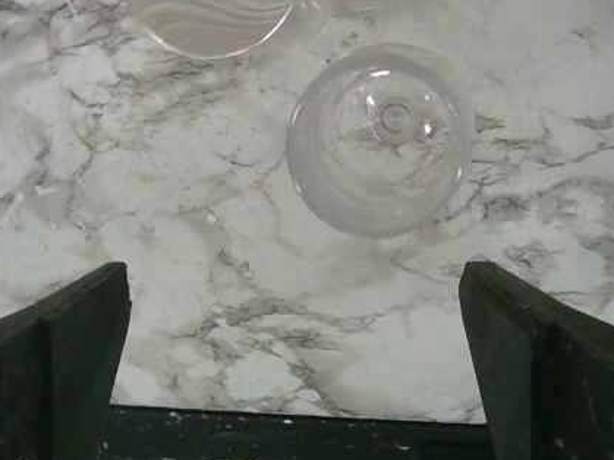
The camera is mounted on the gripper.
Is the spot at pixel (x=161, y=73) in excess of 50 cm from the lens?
No.
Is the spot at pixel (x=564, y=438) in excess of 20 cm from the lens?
No.
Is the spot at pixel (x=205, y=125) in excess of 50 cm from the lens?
No.
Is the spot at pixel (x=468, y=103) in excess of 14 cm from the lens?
Yes.
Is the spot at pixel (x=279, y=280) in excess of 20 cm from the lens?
Yes.
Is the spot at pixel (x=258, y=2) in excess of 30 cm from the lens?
No.
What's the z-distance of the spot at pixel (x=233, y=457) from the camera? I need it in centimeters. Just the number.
45.5
